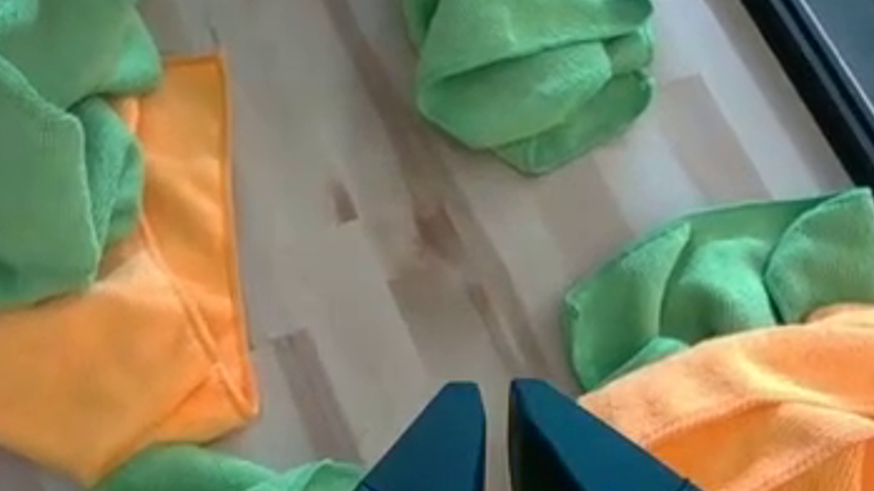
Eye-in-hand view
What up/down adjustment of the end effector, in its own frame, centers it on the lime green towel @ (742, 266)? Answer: down 8 cm
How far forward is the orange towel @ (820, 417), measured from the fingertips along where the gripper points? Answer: about 18 cm
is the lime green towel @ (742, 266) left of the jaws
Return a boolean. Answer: false
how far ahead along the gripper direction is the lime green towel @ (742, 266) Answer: about 30 cm
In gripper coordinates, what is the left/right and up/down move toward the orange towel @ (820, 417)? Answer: right 14 cm, down 10 cm
